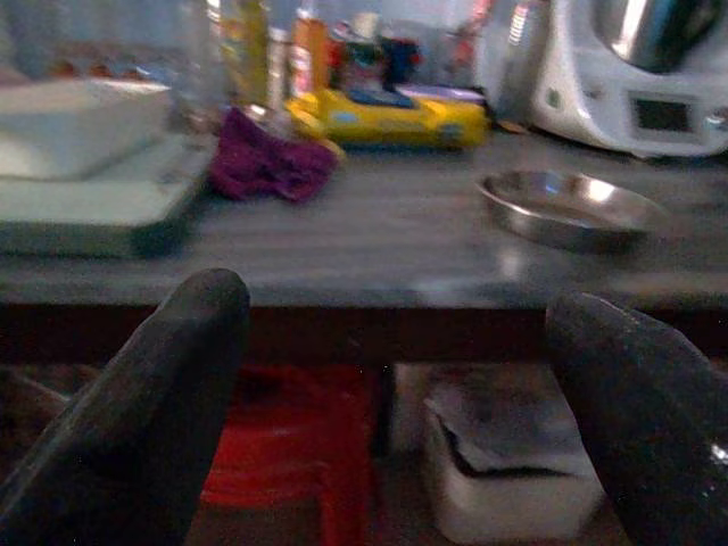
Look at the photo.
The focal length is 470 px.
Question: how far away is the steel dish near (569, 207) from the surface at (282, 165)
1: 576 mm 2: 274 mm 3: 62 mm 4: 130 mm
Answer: 2

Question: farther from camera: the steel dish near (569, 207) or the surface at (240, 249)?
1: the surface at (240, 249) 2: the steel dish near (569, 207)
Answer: 2

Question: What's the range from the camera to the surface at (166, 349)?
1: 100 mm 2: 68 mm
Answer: 2

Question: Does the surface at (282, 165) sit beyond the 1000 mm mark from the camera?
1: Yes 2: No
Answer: 2

